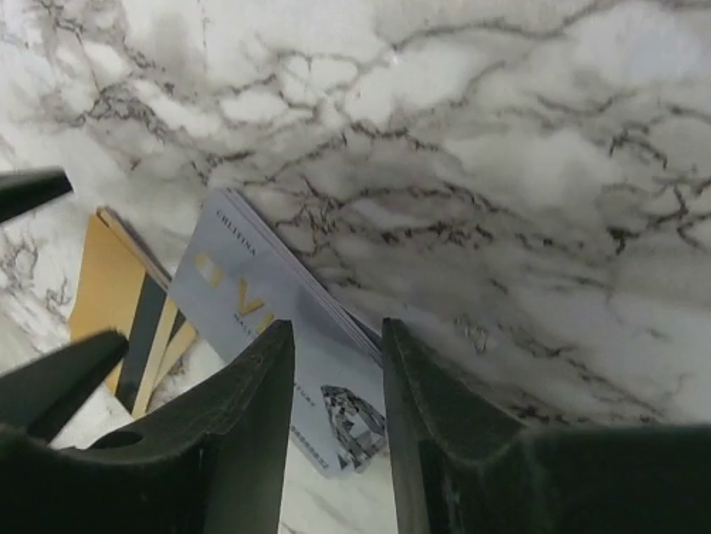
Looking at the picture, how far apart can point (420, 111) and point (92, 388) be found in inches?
4.65

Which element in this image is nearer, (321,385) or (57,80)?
(321,385)

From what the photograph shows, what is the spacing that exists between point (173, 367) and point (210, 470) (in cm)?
17.1

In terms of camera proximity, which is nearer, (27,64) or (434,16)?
(434,16)

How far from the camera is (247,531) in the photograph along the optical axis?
0.270 feet

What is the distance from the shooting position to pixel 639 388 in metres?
0.118

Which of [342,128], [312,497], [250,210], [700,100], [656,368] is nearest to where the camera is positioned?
[700,100]

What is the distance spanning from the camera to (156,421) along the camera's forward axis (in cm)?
8.2

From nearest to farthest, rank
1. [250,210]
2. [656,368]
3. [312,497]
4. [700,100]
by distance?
[700,100] < [656,368] < [250,210] < [312,497]

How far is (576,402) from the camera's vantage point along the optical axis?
12.8cm

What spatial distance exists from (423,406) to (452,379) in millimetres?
14

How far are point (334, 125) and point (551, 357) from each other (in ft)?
0.251

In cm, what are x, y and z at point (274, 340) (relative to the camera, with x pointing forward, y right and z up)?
(12.4, -1.8, -1.6)

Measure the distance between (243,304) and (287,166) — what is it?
0.051 meters

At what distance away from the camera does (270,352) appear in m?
0.115

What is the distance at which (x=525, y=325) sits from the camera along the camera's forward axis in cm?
12.8

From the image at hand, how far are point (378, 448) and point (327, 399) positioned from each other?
0.021 m

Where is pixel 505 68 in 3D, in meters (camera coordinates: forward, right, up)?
(0.111, 0.030, 0.040)

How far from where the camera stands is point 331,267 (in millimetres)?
157

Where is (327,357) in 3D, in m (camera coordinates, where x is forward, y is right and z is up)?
(0.166, -0.008, -0.027)

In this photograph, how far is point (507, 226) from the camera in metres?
0.123

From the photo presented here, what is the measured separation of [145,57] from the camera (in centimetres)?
17.1

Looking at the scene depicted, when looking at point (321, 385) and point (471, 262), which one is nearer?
point (471, 262)
